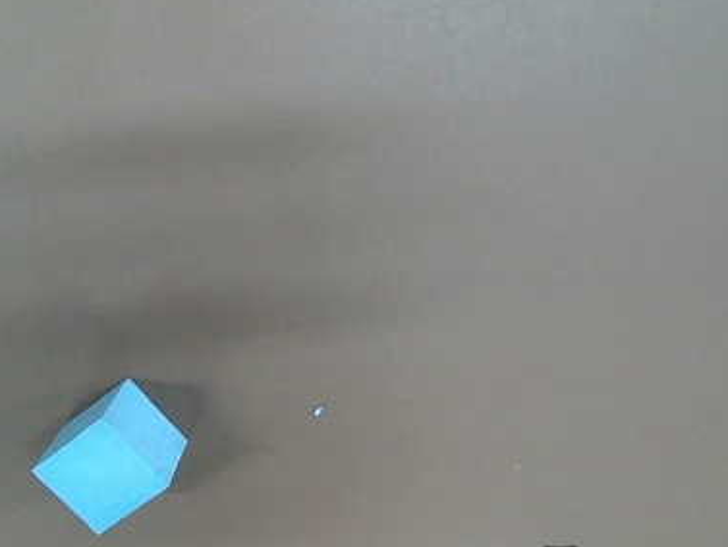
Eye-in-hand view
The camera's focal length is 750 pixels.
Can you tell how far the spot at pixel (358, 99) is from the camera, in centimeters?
45.6
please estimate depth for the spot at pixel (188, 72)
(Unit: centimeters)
45.0
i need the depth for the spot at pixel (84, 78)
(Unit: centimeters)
44.9
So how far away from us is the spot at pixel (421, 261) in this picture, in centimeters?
48.4
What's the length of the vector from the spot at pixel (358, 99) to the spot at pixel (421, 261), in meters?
0.110
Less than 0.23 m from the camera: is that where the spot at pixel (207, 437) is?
no
